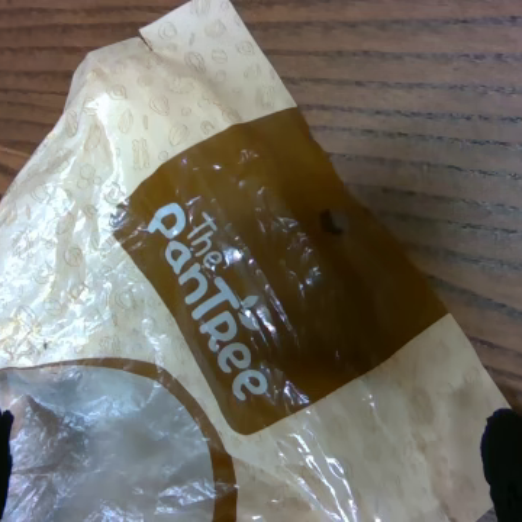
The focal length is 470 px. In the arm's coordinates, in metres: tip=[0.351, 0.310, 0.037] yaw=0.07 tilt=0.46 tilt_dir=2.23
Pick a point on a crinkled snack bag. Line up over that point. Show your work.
Crinkled snack bag: pixel (183, 306)
Where the gripper would land: (283, 391)
Error right in the picture ≈ -0.027 m
Error up in the picture ≈ 0.021 m
Picture right, in the arm's axes = (cos(yaw), sin(yaw)) = (cos(0.07), sin(0.07)) = (0.998, 0.070)
Picture up, in the arm's axes = (-sin(yaw), cos(yaw)) = (-0.070, 0.998)
Move = error right · picture right + error up · picture up = -0.027 · (0.998, 0.070) + 0.021 · (-0.070, 0.998) = (-0.028, 0.019) m
Goal = tip + move = (0.351, 0.310) + (-0.028, 0.019) = (0.323, 0.329) m
Distance to move = √((-0.028)² + 0.019²) = 0.034 m
Lined up already (within 0.02 m)? 0.034 ≥ 0.02, so no
